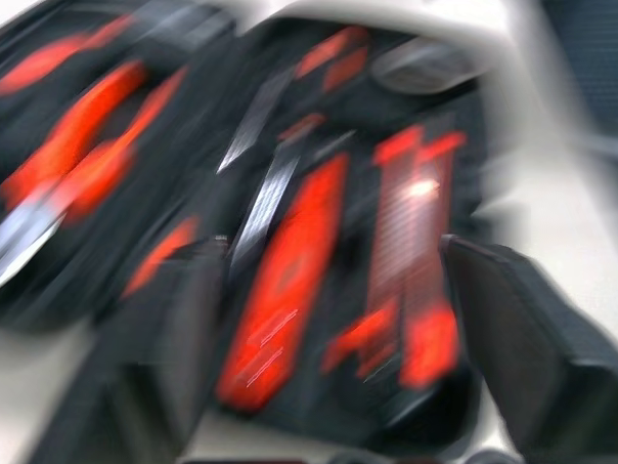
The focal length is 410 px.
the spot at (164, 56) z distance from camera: 9 in
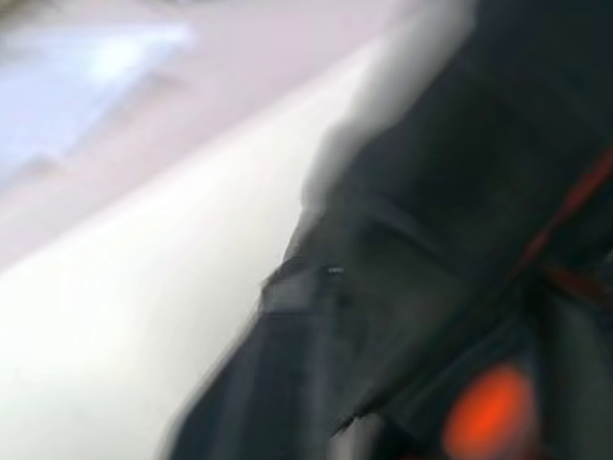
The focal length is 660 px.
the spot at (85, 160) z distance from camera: 13 in
